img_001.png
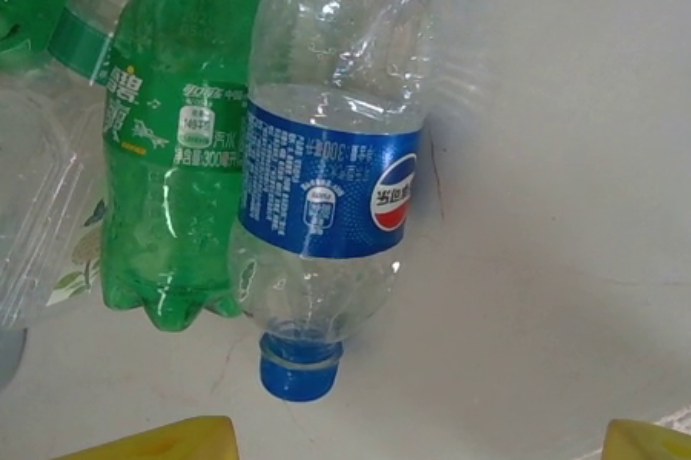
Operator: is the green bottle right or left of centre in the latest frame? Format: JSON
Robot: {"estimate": "left"}
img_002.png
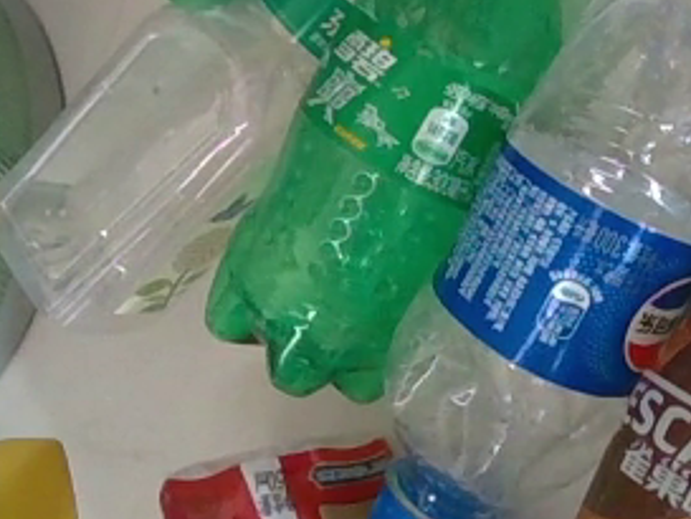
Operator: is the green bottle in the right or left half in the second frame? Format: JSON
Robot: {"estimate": "right"}
